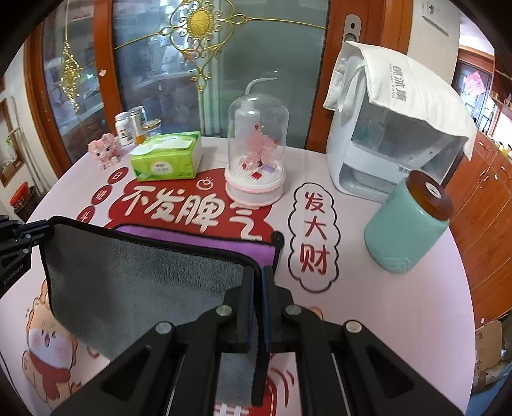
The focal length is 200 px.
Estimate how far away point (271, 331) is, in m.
0.069
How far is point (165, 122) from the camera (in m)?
0.513
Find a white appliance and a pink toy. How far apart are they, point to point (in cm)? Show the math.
White appliance: at (402, 122), depth ≈ 23.7 cm
Pink toy: at (260, 146), depth ≈ 28.4 cm
Difference across the image ≈ 25.5 cm
Depth difference = 28.4 - 23.7 = 4.7 cm
Straight-line distance = √(difference across the image² + depth difference²) = √(25.5² + 4.7²) = 25.9 cm
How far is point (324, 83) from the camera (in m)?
0.350
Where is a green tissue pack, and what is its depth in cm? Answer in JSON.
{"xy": [166, 156], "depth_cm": 32.2}
